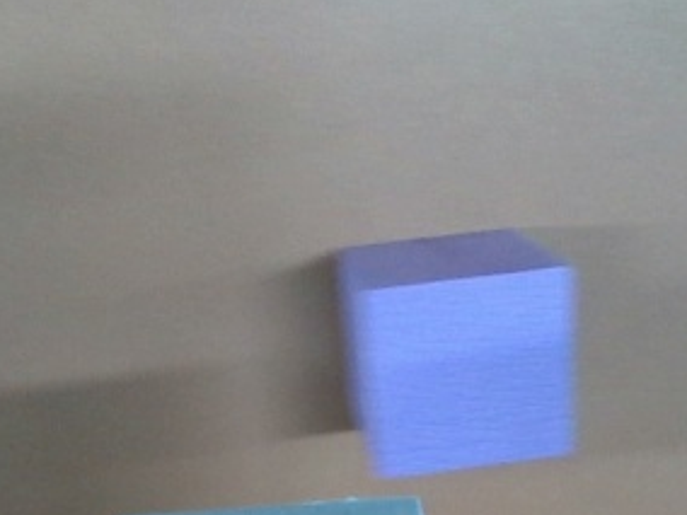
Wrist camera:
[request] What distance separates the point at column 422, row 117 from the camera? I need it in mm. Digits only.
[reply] 315
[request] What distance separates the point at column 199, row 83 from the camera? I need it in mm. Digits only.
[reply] 305
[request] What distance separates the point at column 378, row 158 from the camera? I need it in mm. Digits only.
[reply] 316
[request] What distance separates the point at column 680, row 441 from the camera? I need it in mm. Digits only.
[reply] 353
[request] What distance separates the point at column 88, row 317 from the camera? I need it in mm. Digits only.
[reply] 318
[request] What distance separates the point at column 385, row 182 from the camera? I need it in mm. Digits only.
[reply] 319
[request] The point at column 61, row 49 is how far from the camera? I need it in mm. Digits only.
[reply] 298
